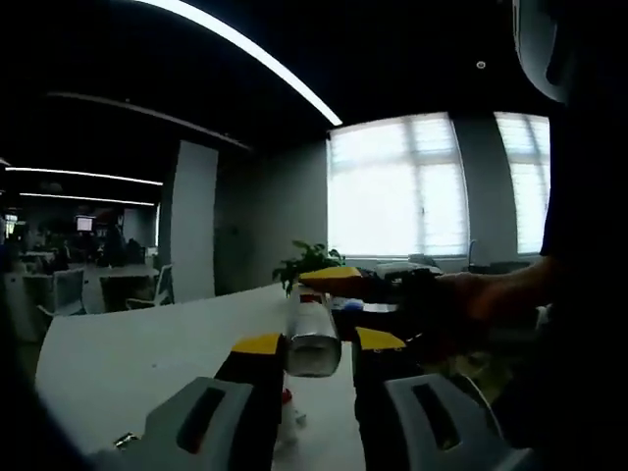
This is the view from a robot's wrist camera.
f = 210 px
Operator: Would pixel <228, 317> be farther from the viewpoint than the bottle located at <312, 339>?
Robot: Yep
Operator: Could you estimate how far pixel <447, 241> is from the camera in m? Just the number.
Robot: 2.02
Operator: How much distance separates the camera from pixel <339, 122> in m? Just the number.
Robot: 2.33
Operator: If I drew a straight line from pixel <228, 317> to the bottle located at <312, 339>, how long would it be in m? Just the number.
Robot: 0.93
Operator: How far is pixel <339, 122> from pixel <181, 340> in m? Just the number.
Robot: 2.65
